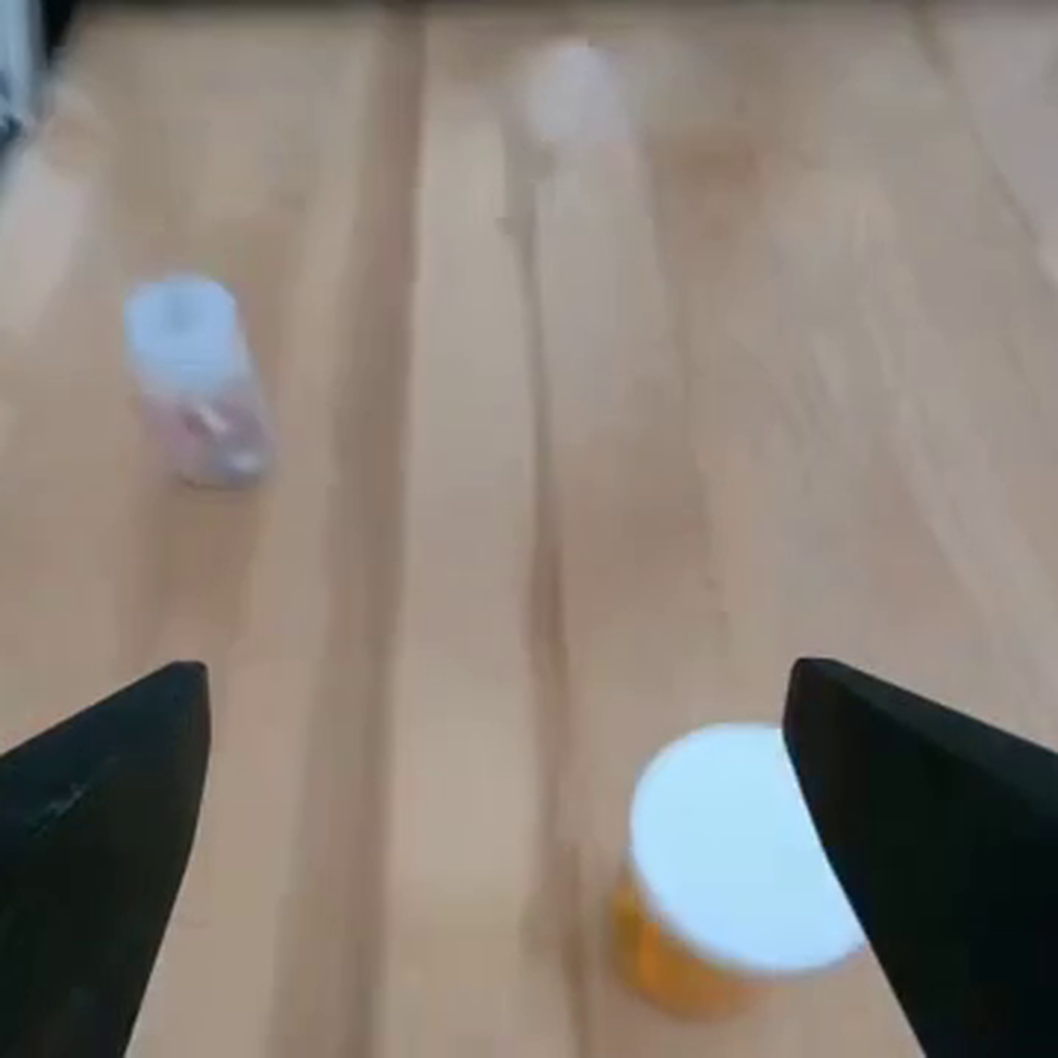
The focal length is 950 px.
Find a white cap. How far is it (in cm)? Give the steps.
Location: (742, 894)
Edges: (680, 738), (776, 975)
Size in pixels = sqrt((776 - 680)^2 + (975 - 738)^2) = 256 px
True size: about 4.3 cm
Depth = focal length * true size / size in pixels = 950 * 4.3 / 256 = 16.0 cm
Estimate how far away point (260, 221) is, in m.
0.388
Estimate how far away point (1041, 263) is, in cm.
35.1
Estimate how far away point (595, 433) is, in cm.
31.2
